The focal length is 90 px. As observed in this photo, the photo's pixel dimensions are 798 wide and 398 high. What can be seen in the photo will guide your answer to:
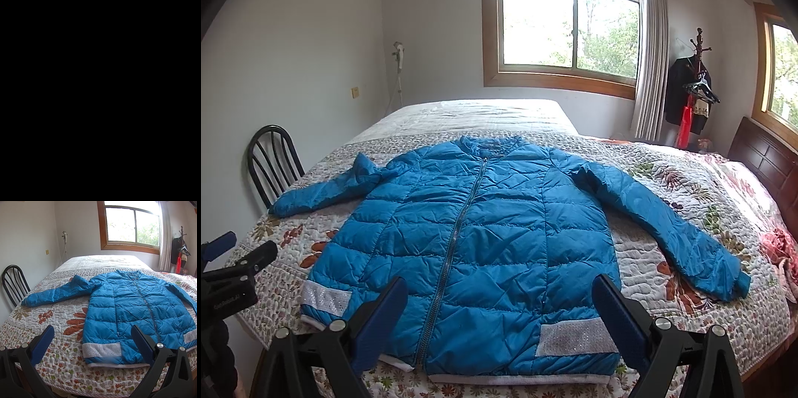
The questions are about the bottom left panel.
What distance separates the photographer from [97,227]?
5.102ft

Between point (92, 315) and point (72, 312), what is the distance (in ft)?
0.32

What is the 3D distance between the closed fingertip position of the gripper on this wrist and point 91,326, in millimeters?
142

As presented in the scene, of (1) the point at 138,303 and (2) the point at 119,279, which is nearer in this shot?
(1) the point at 138,303

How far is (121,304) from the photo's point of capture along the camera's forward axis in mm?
342

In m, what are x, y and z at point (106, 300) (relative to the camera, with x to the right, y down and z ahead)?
(0.029, 0.004, 0.366)

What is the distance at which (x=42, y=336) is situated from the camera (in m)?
0.08

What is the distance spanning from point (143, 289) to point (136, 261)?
2.359 feet

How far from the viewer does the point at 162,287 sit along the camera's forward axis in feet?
1.46

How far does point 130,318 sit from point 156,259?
229.7 cm

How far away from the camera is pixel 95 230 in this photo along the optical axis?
5.225 feet

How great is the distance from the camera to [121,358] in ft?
0.61

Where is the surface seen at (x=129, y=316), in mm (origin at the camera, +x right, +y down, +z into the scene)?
(104, 56, 294)

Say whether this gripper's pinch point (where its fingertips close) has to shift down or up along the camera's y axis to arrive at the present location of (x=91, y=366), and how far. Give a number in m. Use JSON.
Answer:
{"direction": "down", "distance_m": 0.118}

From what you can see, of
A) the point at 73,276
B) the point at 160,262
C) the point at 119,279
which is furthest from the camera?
the point at 160,262

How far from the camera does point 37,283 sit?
1.25 m

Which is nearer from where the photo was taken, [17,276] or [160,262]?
[17,276]

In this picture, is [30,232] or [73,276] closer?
[73,276]

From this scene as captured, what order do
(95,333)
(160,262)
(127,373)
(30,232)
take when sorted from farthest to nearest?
(160,262) > (30,232) > (95,333) > (127,373)

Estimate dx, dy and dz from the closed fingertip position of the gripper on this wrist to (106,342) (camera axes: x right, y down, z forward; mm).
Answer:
(30, 76, 96)

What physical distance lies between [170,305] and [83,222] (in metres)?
2.13

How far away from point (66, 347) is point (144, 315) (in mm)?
265

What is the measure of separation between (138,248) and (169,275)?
1.45 metres

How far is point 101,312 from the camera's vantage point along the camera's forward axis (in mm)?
316

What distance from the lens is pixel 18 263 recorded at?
2.580 ft

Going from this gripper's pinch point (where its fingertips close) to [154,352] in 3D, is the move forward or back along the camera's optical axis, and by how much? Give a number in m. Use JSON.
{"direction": "back", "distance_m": 0.070}

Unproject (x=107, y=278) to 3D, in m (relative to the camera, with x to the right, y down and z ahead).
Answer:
(0.056, -0.128, 0.543)
